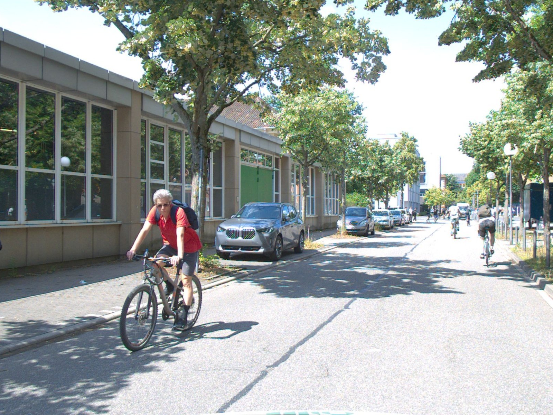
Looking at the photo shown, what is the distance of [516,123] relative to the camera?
59.2ft

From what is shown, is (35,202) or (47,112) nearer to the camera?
(35,202)

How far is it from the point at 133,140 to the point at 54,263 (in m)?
4.13

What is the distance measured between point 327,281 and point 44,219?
24.7 feet

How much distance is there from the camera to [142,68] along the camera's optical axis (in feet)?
34.3

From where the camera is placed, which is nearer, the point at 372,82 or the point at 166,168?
the point at 372,82

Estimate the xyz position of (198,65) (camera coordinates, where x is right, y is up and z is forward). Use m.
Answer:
(-1.53, 2.64, 10.89)

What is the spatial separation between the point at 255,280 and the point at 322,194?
25994mm

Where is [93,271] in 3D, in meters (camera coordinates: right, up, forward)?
(-4.24, -1.42, 12.97)

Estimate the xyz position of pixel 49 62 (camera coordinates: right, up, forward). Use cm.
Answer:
(-509, 310, 1257)

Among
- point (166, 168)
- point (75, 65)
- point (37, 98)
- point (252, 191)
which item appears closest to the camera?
point (75, 65)

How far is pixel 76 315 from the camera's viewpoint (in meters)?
8.02

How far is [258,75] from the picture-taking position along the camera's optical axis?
47.1ft

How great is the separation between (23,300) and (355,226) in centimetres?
2352

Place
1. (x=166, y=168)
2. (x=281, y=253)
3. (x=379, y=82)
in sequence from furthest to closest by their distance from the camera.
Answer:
(x=166, y=168) → (x=281, y=253) → (x=379, y=82)

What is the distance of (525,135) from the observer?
20824 mm

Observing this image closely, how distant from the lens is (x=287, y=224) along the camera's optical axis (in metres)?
17.3

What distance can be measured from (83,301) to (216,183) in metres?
14.2

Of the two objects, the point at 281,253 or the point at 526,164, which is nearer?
the point at 281,253

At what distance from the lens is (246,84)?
17.4 m

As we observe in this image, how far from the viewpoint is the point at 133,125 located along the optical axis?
52.0 feet

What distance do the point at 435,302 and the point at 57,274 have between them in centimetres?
823

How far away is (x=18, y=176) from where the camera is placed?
1385 centimetres
